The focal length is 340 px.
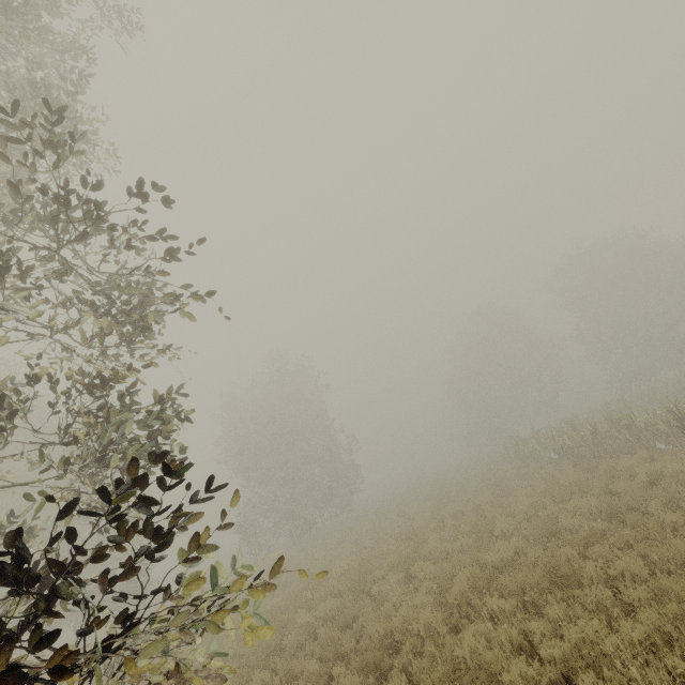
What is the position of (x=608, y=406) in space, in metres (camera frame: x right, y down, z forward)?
(20.42, 4.89, 26.30)

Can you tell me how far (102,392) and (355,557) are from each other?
1366cm

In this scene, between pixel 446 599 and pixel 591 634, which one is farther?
pixel 446 599

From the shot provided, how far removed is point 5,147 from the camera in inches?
139

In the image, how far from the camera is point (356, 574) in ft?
36.9

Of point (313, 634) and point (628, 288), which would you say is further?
point (628, 288)

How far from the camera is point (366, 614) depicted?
26.0ft

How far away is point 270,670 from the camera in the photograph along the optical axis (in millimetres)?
6762

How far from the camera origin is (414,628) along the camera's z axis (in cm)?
614

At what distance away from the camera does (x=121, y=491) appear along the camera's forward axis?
2230mm

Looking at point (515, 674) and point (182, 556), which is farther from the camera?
point (515, 674)

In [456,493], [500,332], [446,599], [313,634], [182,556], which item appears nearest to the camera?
[182,556]

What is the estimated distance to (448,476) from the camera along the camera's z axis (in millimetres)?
32500

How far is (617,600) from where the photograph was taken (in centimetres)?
551

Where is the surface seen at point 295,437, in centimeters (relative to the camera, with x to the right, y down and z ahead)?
(-397, 808, 2920)

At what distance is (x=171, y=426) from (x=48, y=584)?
205cm

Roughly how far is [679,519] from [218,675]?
848cm

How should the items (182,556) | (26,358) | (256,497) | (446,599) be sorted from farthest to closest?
(256,497), (446,599), (26,358), (182,556)

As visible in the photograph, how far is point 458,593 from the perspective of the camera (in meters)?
7.02

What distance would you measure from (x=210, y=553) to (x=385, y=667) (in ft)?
16.6
